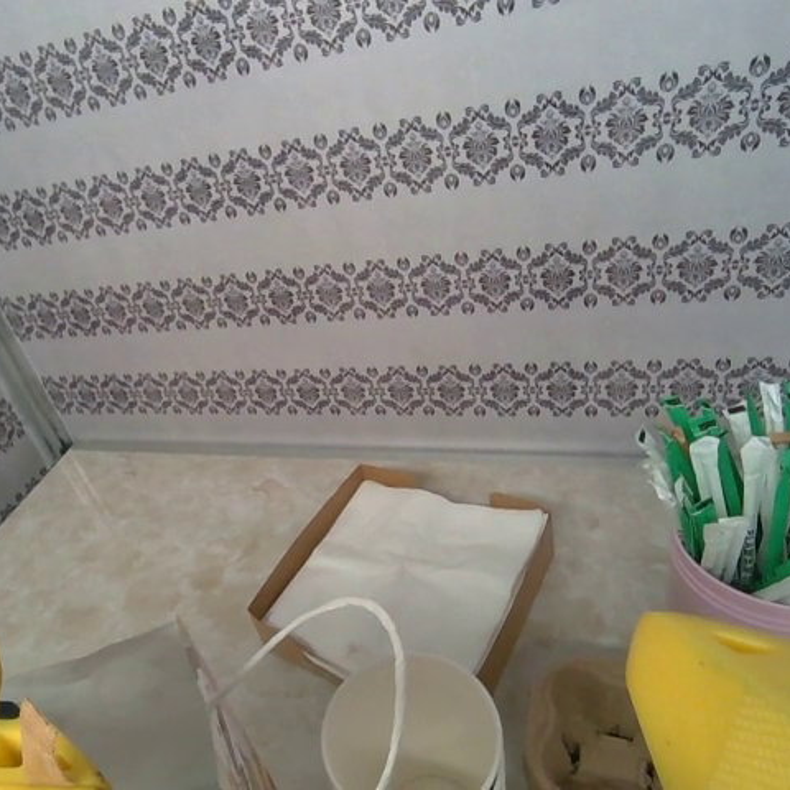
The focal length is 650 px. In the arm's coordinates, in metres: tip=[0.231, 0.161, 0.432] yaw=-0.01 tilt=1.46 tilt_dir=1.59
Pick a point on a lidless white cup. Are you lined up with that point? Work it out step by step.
Lidless white cup: pixel (418, 724)
Where the gripper would land if lowered vertically: below the image
Offset right in the image: about -0.010 m
Offset up in the image: about 0.155 m
Image right, in the arm's axes = (cos(yaw), sin(yaw)) = (cos(-0.01), sin(-0.01)) = (1.000, -0.010)
Image up, in the arm's axes = (-sin(yaw), cos(yaw)) = (0.010, 1.000)
Move = offset right * image right + offset up * image up = -0.010 * (1.000, -0.010) + 0.155 * (0.010, 1.000) = (-0.008, 0.155) m
Goal = tip + move = (0.231, 0.161) + (-0.008, 0.155) = (0.223, 0.316) m
Length of the move = sqrt((-0.008)^2 + 0.155^2) = 0.155 m
Lined up (within 0.02 m)? 0.155 >= 0.02, so no
